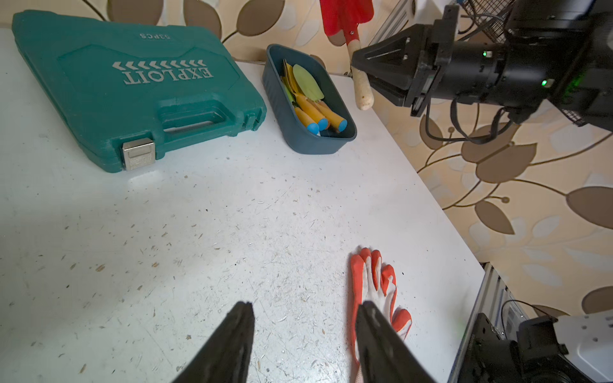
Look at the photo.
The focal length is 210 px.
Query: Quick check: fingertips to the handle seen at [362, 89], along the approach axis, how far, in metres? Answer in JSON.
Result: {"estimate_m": 0.235}
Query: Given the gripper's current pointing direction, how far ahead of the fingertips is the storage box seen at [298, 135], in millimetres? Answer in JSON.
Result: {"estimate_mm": 337}
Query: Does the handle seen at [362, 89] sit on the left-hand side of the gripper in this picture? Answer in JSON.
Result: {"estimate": false}
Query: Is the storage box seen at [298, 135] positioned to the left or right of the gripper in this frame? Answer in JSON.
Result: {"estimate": "left"}
